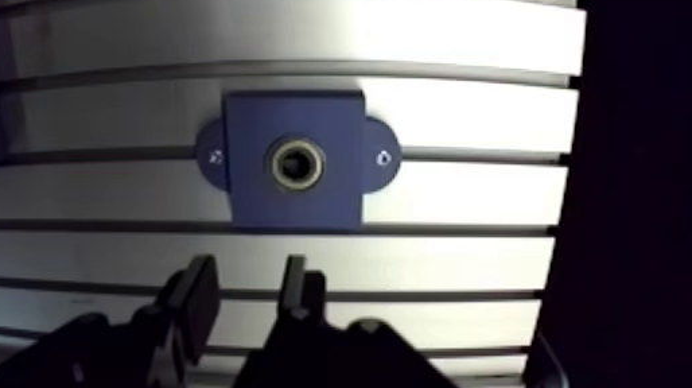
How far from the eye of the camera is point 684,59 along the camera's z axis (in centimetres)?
121.8

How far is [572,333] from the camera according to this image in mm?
1535

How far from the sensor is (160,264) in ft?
1.08

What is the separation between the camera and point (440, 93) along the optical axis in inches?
11.46

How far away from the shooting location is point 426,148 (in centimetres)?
30.9

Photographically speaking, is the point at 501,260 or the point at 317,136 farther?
the point at 501,260

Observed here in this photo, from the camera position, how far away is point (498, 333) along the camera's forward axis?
0.35 m

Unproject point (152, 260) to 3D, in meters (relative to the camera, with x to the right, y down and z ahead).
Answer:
(-0.130, 0.044, 0.329)

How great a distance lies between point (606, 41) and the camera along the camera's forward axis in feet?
3.97

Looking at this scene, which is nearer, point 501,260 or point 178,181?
point 178,181

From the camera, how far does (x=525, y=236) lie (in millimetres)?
327

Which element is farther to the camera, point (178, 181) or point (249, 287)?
point (249, 287)

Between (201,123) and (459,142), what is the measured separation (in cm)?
15.3

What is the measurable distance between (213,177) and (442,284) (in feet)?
0.54

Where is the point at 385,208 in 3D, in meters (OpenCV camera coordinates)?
(0.024, 0.009, 0.317)

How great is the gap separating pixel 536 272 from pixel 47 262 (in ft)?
1.14

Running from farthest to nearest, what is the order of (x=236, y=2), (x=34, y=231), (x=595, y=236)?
(x=595, y=236) > (x=34, y=231) > (x=236, y=2)

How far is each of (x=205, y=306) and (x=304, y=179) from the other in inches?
5.20

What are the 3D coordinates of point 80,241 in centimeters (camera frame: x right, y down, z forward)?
(-18.5, 3.1, 32.4)

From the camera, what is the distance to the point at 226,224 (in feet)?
1.07

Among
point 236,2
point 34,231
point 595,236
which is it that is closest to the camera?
point 236,2

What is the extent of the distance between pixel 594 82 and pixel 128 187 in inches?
50.06

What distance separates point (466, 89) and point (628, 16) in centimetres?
120.5
